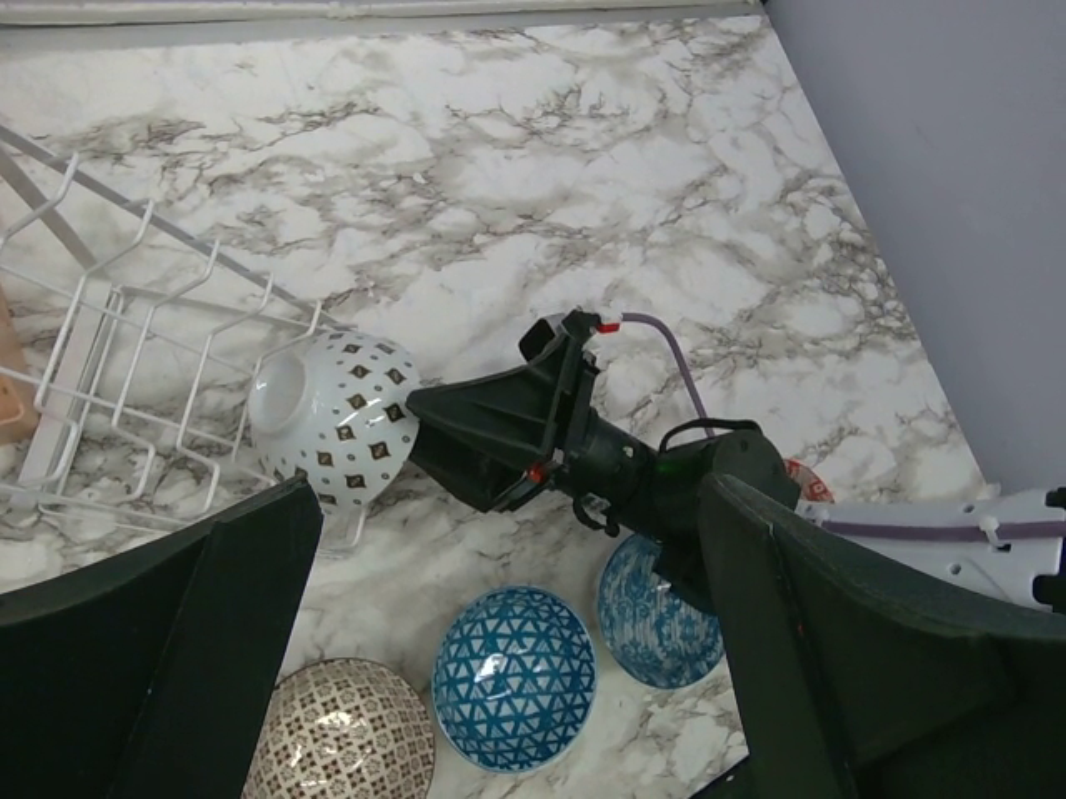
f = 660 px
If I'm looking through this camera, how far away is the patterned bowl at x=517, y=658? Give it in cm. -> About 41.9 cm.
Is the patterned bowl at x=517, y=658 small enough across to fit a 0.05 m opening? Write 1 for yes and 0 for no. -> 0
